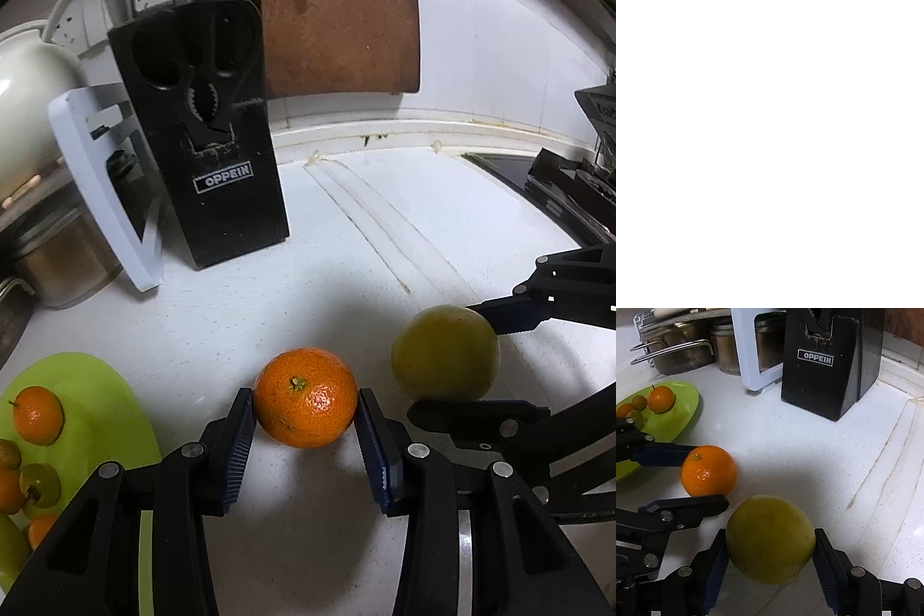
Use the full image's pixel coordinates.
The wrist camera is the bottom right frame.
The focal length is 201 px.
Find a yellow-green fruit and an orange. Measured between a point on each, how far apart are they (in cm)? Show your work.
Yellow-green fruit: at (770, 538), depth ≈ 8.7 cm
Orange: at (709, 475), depth ≈ 12.4 cm
Gap across the image ≈ 4.8 cm
Depth gap = 12.4 - 8.7 = 3.7 cm
Straight-line distance = sqrt(gap across the image^2 + depth gap^2) = sqrt(4.8^2 + 3.7^2) = 6.1 cm
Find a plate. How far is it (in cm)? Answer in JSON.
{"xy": [684, 411], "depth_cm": 22.2}
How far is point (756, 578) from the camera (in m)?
0.092
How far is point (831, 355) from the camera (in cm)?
16.4
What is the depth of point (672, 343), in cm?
28.4
